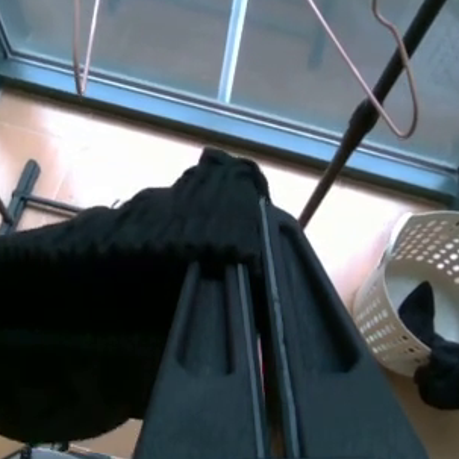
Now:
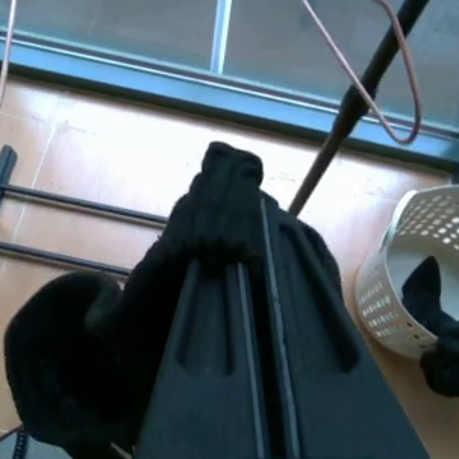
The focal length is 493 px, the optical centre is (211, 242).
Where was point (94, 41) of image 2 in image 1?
[118, 69]
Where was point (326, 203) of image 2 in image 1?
[327, 228]
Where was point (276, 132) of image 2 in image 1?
[281, 159]
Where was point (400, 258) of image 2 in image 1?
[397, 280]
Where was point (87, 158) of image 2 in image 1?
[105, 175]
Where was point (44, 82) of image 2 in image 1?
[68, 104]
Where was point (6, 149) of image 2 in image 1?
[31, 163]
